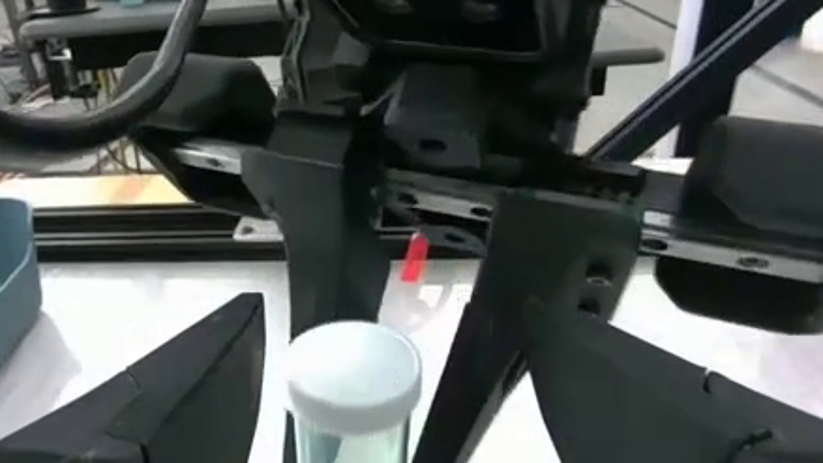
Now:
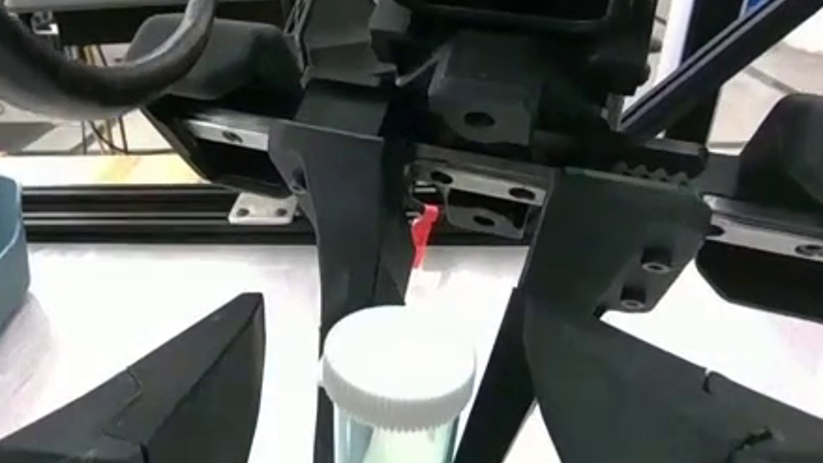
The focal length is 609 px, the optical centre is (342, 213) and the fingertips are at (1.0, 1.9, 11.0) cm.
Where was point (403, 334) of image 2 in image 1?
[355, 347]
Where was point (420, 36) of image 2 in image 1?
[382, 68]
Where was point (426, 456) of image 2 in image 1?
[388, 462]
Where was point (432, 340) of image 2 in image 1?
[379, 353]
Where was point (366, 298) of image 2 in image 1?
[331, 314]
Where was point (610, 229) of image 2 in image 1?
[553, 246]
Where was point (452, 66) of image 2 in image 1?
[404, 98]
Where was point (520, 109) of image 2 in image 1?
[466, 136]
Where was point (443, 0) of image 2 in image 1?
[397, 36]
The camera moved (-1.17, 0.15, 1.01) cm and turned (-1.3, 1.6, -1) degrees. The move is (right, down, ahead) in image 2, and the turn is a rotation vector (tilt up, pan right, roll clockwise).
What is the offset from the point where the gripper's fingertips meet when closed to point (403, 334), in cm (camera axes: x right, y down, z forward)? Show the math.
In image 1: (355, 347)
Lens distortion: small
Corrected for the turn = (355, 347) rotated by (1.3, -1.6, 1) degrees = (336, 333)
Parallax in x = 336 - 403 = -67 px
Pixels from centre = 336 - 342 = -6 px
Depth = (focal length · move right - pixels from centre · move ahead) / parallax = (609 · (-1.17) - (-6) · 1.01) / (-67) = (-712.53 - (-6.06)) / (-67) = -706.47 / (-67) = 10.5 cm
Right of the camera = (x - centre x) · depth / focal length = (403 - 342) · 10.5 / 609 = 1.1 cm
Down from the camera = (y - centre y) · depth / focal length = (334 - 213) · 10.5 / 609 = 2.1 cm
Offset = (right, down, depth) - fingertips = (1.1, 2.1, 10.5) - (1.0, 1.9, 11.0) = (0.1, 0.2, -0.5) cm
Would closing now pinch that exact spot? yes
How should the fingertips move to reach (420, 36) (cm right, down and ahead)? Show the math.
In image 1: (382, 68)
Lens distortion: small
Corrected for the turn = (382, 68) rotated by (1.3, -1.6, 1) degrees = (368, 54)
Parallax in x = 368 - 420 = -52 px
Pixels from centre = 368 - 342 = 26 px
Depth = (focal length · move right - pixels from centre · move ahead) / parallax = (609 · (-1.17) - 26 · 1.01) / (-52) = (-712.53 - 26.26) / (-52) = -738.79 / (-52) = 14.2 cm
Right of the camera = (x - centre x) · depth / focal length = (420 - 342) · 14.2 / 609 = 1.8 cm
Down from the camera = (y - centre y) · depth / focal length = (36 - 213) · 14.2 / 609 = -4.1 cm
Offset = (right, down, depth) - fingertips = (1.8, -4.1, 14.2) - (1.0, 1.9, 11.0) = (0.8, -6.0, 3.2) cm
Would closing now pinch that exact spot? no
